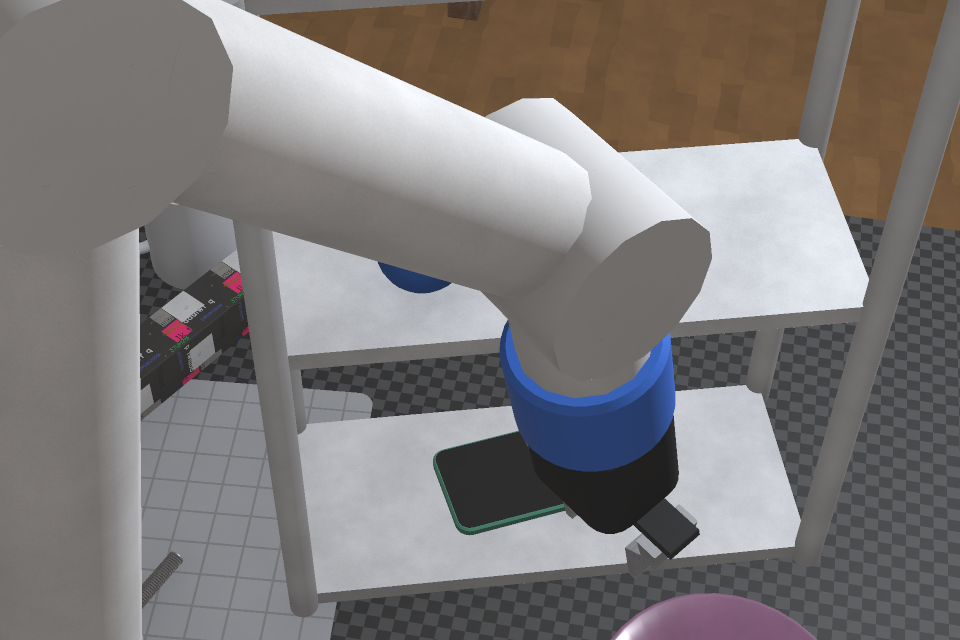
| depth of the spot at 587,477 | 69.5 centimetres. |
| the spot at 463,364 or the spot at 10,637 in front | The spot at 10,637. |
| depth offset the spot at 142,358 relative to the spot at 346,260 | 24.5 centimetres. |
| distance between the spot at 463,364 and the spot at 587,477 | 58.6 centimetres. |
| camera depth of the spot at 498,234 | 53.0 centimetres. |
